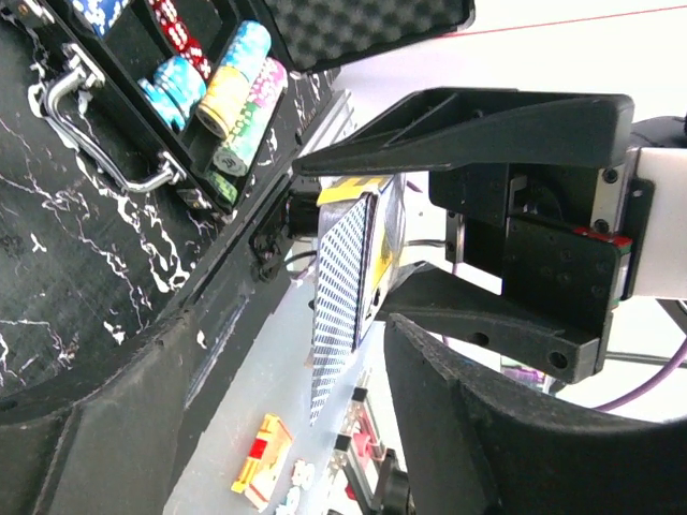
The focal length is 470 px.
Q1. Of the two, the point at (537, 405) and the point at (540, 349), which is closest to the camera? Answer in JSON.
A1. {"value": "point at (537, 405)"}

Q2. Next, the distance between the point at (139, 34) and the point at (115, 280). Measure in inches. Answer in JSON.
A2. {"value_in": 8.0}

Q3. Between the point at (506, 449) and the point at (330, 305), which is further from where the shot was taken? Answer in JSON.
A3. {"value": "point at (330, 305)"}

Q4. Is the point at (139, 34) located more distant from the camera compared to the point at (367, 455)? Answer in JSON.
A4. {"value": false}

